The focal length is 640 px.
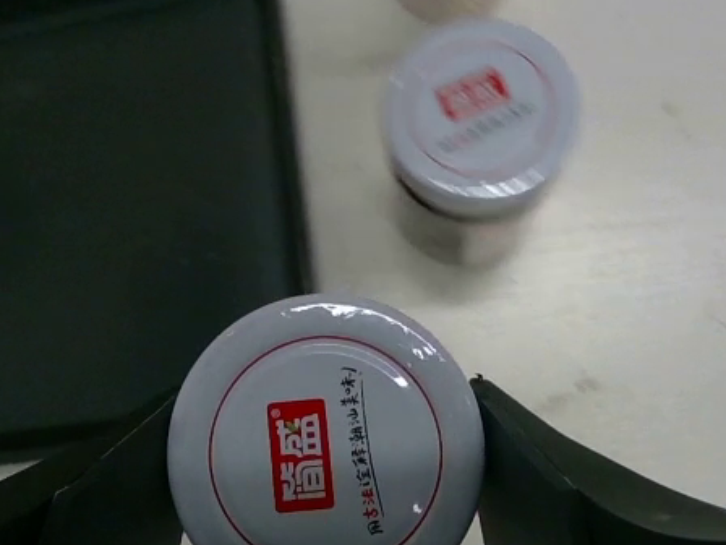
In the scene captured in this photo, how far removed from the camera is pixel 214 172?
306 mm

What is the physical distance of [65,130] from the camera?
319 millimetres

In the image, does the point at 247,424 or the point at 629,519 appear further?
the point at 247,424

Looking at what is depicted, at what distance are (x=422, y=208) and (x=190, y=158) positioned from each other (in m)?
0.139

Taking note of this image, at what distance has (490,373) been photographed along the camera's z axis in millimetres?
275

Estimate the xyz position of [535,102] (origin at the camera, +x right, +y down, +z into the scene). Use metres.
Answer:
(0.052, -0.051, 0.198)

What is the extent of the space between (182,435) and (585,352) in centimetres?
20.2

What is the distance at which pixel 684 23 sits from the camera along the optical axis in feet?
0.981

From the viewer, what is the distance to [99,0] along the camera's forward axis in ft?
1.087

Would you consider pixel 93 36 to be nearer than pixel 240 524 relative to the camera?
No

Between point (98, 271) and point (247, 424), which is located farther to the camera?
point (98, 271)

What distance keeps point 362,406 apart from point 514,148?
113 millimetres

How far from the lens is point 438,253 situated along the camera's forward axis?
286 mm

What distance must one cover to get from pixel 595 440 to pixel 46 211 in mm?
276

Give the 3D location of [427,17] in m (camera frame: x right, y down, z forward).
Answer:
(0.030, -0.121, 0.311)

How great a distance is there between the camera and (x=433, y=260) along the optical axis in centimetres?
28.7

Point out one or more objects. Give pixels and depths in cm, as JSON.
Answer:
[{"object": "red logo", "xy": [302, 458], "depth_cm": 11.2}, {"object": "black tray", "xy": [42, 213], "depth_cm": 31.1}]

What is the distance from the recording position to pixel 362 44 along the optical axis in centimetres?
31.3
